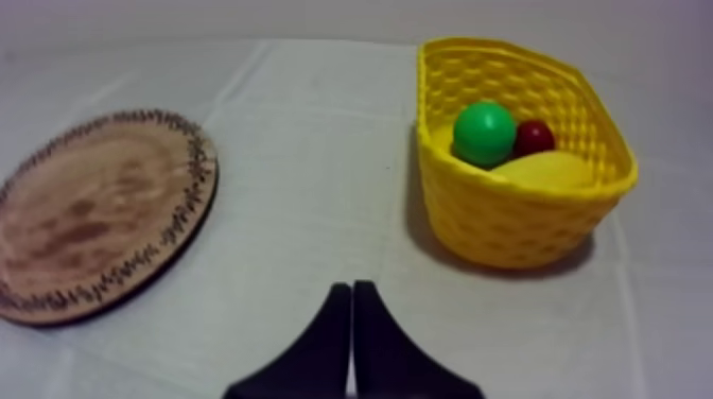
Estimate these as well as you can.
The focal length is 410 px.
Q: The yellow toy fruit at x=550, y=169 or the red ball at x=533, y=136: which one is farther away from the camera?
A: red ball
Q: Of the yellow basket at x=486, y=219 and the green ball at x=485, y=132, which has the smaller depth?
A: yellow basket
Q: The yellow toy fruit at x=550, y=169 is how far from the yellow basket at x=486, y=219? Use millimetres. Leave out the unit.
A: 71
